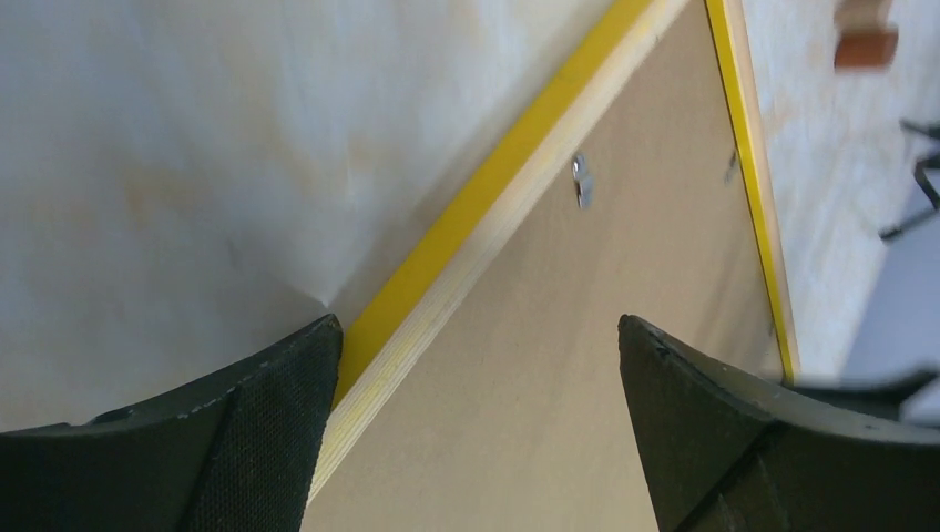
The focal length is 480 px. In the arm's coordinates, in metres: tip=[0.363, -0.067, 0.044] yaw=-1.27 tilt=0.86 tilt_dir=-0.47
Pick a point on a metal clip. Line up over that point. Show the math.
Metal clip: pixel (579, 165)
Where the gripper would land: (439, 308)
Error right in the picture ≈ 0.075 m
Error up in the picture ≈ 0.045 m
Picture right, in the arm's axes = (cos(yaw), sin(yaw)) = (cos(-1.27), sin(-1.27)) = (0.296, -0.955)
Picture up, in the arm's axes = (-sin(yaw), cos(yaw)) = (0.955, 0.296)
Move = error right · picture right + error up · picture up = 0.075 · (0.296, -0.955) + 0.045 · (0.955, 0.296) = (0.065, -0.058) m
Goal = tip + move = (0.363, -0.067) + (0.065, -0.058) = (0.428, -0.125) m
Length of the move = √(0.065² + (-0.058)²) = 0.087 m
Lined up already (within 0.02 m)? 0.087 ≥ 0.02, so no
